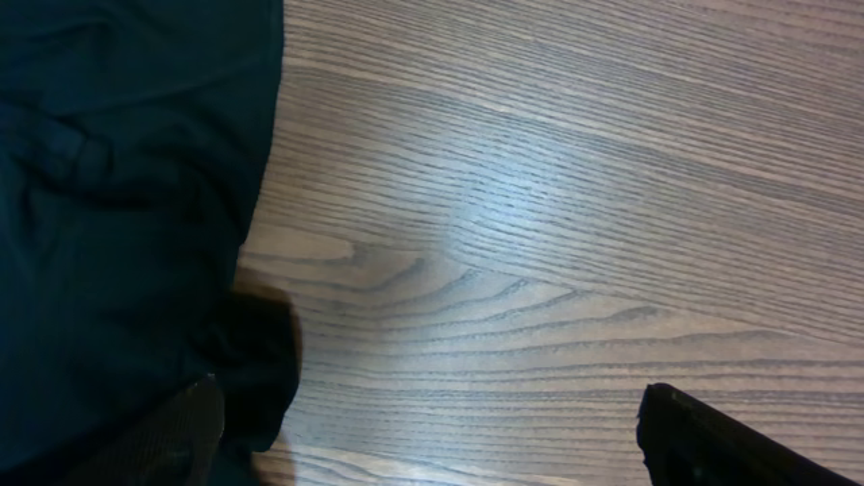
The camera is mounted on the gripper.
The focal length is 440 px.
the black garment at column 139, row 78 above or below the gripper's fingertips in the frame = above
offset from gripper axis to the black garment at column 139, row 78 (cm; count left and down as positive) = 14, -5
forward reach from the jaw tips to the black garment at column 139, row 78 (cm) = 15
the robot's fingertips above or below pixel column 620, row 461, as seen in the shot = above
